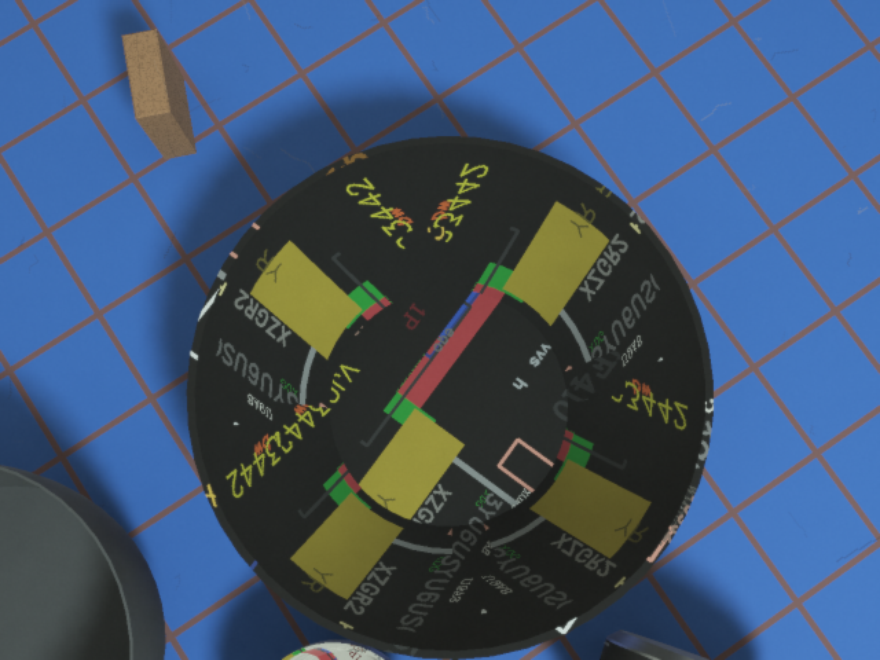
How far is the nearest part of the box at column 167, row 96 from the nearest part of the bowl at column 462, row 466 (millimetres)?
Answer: ~66 mm.
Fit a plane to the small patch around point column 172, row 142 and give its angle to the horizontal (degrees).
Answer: ~90°.
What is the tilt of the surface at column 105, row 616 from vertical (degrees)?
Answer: ~90°.
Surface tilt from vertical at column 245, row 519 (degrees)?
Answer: ~31°.
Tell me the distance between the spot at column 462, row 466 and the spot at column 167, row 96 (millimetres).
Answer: ~200 mm.
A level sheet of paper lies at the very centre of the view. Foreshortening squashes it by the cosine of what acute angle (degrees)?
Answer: ~11°.
